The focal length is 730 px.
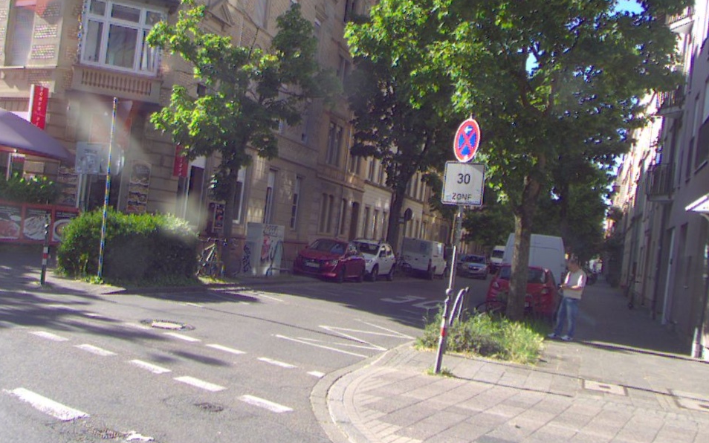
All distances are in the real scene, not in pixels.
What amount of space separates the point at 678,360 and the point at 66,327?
1132 centimetres

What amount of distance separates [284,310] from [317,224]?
22.6m

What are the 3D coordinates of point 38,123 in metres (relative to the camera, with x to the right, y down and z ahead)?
(-9.43, -2.81, 20.90)

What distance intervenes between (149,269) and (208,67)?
6299 millimetres

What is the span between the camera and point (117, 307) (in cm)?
1123

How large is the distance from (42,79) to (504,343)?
1634cm

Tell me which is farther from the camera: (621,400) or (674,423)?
(621,400)

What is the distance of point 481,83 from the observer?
11.8 m

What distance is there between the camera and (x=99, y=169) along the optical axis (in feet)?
44.6

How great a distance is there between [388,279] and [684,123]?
1270 centimetres

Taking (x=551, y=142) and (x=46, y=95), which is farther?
(x=46, y=95)

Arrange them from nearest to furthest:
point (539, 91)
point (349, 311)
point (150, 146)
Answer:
point (539, 91)
point (349, 311)
point (150, 146)

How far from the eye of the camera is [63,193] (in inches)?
838

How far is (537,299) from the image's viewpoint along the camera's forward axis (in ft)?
63.1

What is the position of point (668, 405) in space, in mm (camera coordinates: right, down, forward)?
(3630, 2074, 9071)

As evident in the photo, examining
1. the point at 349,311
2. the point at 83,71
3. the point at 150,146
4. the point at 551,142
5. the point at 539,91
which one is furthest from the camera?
the point at 150,146

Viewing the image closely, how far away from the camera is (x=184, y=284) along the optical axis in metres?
15.5

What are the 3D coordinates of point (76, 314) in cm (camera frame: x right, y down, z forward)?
(-386, 124, 976)

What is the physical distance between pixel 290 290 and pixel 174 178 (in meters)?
6.11

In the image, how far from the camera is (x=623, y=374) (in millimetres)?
11289

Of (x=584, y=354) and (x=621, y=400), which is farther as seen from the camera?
(x=584, y=354)

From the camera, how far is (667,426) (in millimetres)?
7791

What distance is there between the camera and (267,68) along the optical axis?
716 inches
